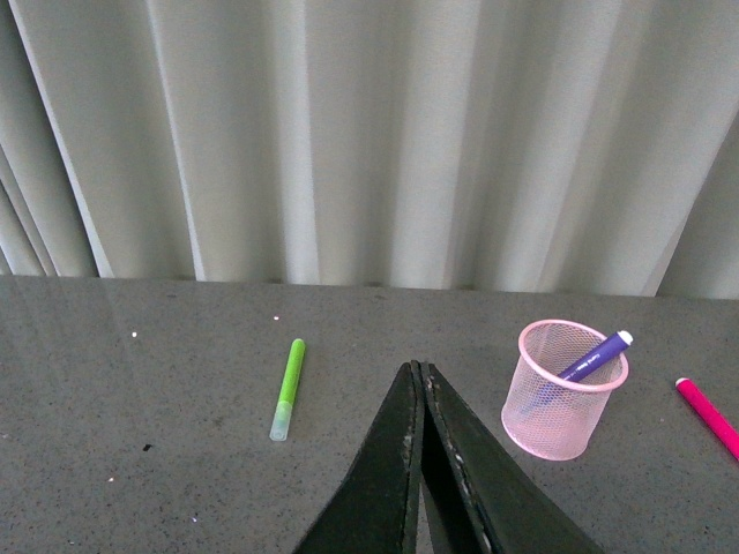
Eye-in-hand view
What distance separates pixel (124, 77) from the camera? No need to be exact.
About 0.53 metres from the camera.
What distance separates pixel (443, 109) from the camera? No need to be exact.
About 0.52 metres from the camera.
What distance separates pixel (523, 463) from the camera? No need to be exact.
About 0.41 metres from the camera.
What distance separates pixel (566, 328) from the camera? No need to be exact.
About 0.43 metres from the camera.
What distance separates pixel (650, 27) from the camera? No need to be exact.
About 0.50 metres from the camera.
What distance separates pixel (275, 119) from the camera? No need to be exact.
About 0.55 metres from the camera.
